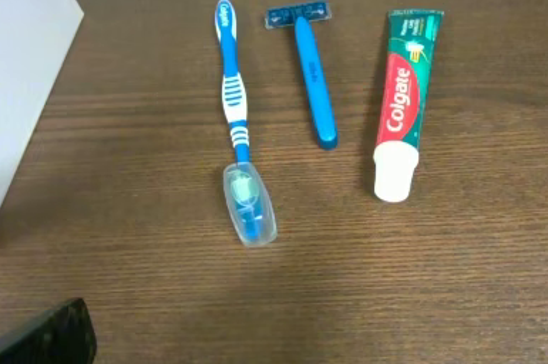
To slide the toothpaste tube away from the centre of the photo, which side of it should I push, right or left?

Left.

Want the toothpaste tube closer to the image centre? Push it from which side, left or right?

Right.

